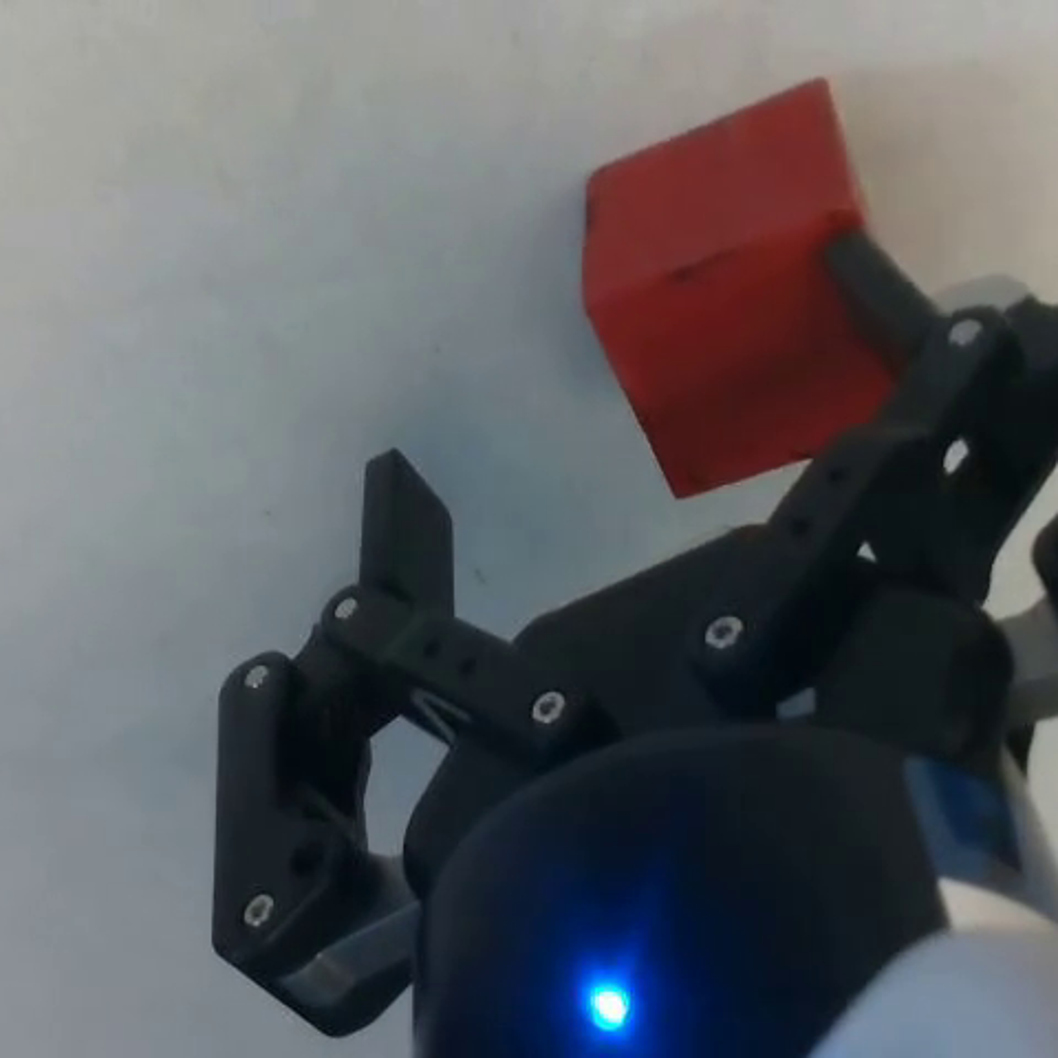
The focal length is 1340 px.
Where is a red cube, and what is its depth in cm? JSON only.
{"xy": [739, 358], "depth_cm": 23.2}
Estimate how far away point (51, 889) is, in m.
0.47
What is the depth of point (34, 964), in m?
0.51
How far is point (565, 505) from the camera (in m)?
0.33
